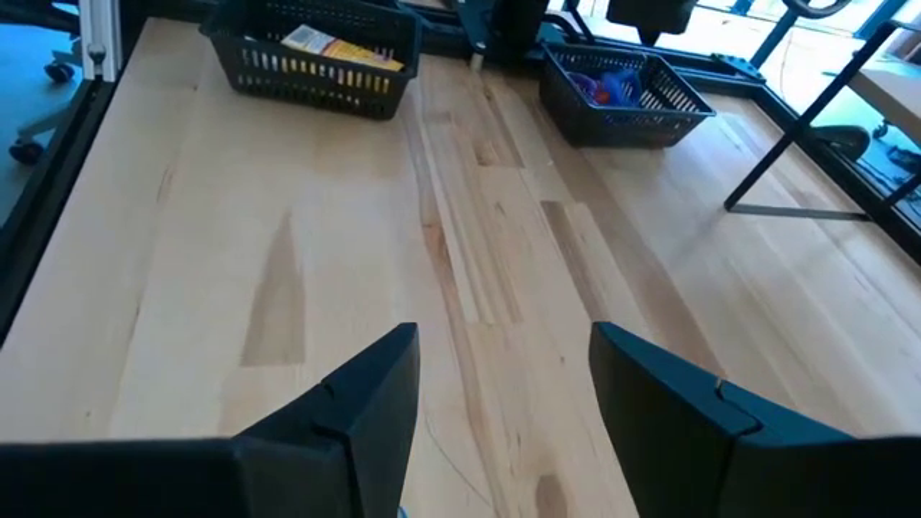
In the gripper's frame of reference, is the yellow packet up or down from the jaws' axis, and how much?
Up: 9.1 centimetres

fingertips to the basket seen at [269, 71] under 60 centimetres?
Yes

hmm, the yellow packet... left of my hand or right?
Left

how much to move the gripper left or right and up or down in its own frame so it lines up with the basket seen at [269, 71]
Left: 16.6 centimetres, then up: 6.5 centimetres

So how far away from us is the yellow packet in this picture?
Roughly 39.9 centimetres

